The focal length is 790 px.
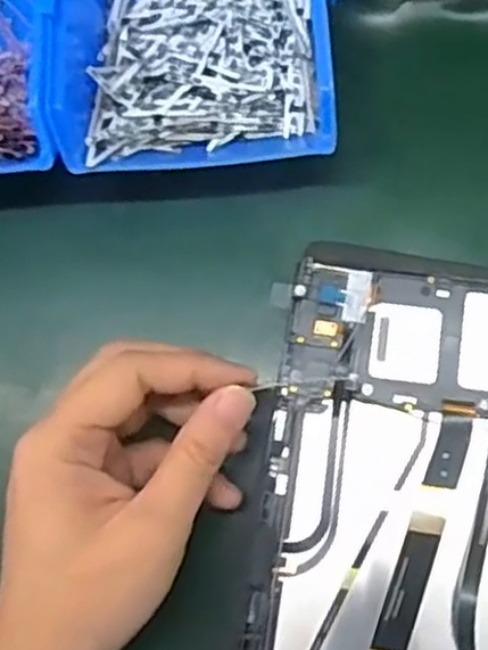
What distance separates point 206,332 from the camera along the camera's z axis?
43.8 cm

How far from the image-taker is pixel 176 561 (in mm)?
311

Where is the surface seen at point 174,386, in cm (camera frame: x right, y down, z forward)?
(-2.5, 2.2, 31.5)

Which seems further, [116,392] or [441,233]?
[441,233]

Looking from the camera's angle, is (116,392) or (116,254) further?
(116,254)

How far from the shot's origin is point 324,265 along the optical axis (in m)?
0.346

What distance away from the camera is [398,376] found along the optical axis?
333 mm

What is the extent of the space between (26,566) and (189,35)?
0.252 m

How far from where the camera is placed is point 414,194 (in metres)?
0.379

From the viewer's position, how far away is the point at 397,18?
385mm

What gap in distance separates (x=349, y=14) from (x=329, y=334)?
0.558 ft

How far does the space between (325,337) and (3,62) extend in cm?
21.4

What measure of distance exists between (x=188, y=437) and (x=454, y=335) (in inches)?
4.69

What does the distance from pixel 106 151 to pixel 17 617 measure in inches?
7.61

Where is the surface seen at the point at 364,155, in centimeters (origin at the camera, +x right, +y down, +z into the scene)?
(6.1, -8.6, 38.5)

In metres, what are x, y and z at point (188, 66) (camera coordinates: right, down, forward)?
(-0.027, -0.128, 0.384)

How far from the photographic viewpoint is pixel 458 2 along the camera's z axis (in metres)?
0.381

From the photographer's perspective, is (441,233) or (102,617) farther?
(441,233)

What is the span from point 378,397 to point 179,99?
170 millimetres

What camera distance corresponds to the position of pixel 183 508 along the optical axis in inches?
12.12

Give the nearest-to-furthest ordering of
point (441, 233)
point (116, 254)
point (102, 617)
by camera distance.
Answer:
1. point (102, 617)
2. point (441, 233)
3. point (116, 254)

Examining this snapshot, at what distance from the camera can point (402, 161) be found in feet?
1.250

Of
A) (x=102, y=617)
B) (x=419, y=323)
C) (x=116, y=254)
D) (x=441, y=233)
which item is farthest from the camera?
(x=116, y=254)
